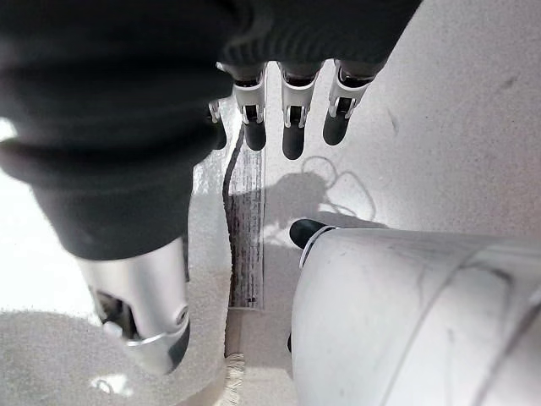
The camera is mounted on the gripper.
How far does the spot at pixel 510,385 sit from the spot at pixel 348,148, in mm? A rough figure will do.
~499mm
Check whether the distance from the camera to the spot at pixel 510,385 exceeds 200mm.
Nope
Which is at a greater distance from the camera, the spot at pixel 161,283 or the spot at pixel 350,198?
The spot at pixel 350,198 lies farther out.
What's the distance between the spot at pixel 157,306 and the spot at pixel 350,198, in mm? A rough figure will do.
About 513mm, straight-line.
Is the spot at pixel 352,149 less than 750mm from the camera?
Yep
